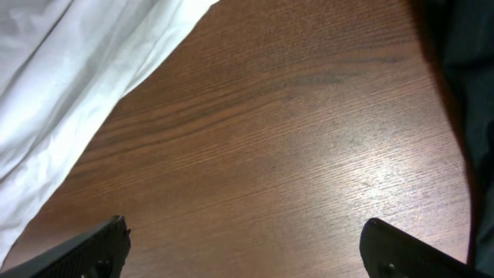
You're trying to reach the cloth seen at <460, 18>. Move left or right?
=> right
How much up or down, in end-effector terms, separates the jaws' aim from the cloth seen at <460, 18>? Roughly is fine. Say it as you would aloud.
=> seventy-five millimetres up
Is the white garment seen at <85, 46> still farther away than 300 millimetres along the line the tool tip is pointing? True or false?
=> false
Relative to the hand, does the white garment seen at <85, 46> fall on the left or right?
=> left
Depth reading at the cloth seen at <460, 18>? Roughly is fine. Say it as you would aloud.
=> one hundred eighty-three millimetres
